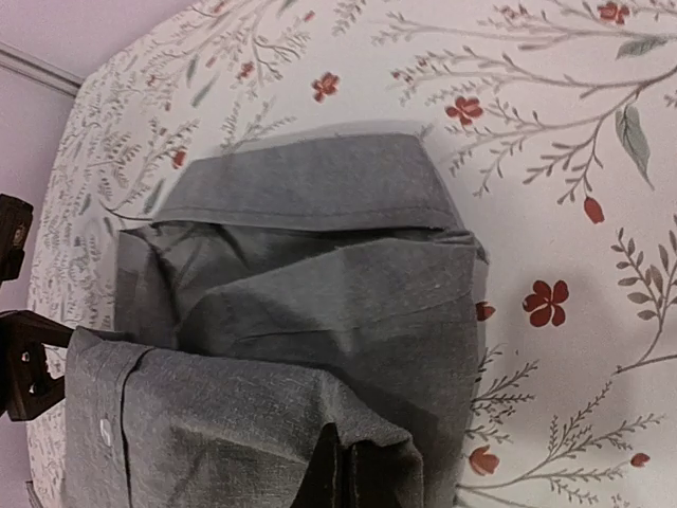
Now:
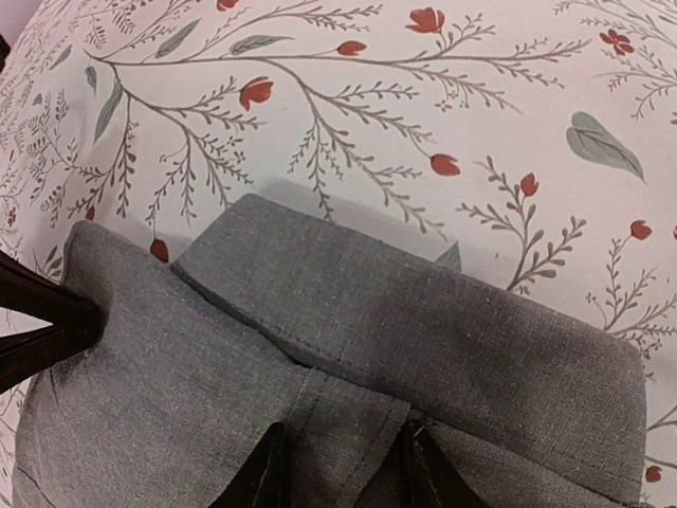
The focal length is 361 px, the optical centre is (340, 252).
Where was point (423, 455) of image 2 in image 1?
on the gripper
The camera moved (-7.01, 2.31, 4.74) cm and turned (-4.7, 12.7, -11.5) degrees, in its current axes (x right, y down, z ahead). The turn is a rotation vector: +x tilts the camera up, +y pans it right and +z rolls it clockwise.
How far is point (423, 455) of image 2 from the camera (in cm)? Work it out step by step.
In image 1: it moves with the camera, so can't triangulate
Depth by eye ≈ 7.2 cm
